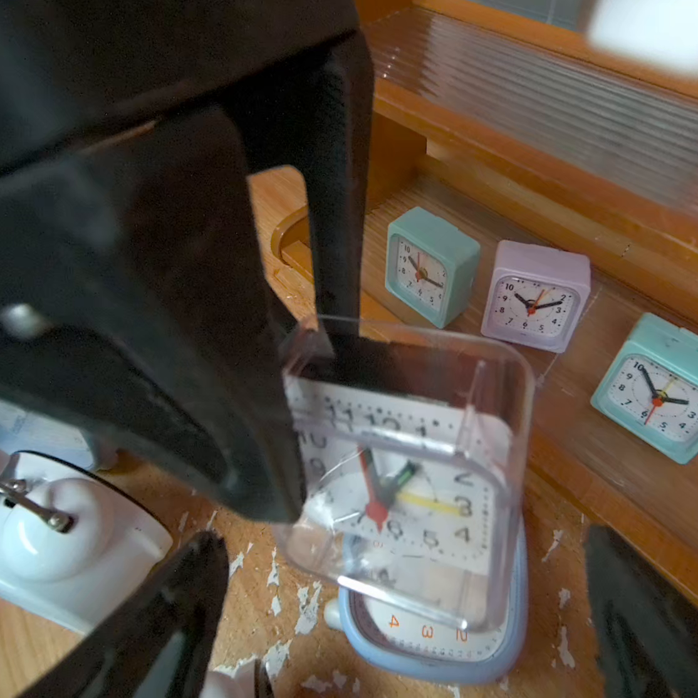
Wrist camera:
Distance of the light-blue clock at (671, 391) from the lens? No need to be exact. Say it as you would aloud.
two hundred thirty-two millimetres
Distance of the whitish-lilac cube clock at (542, 276) from the lens? No need to be exact. Say it as you would aloud.
two hundred sixty-five millimetres
I need the width of the whitish-lilac cube clock at (542, 276). No need to be exact. Say it as you would aloud.
fifty-nine millimetres
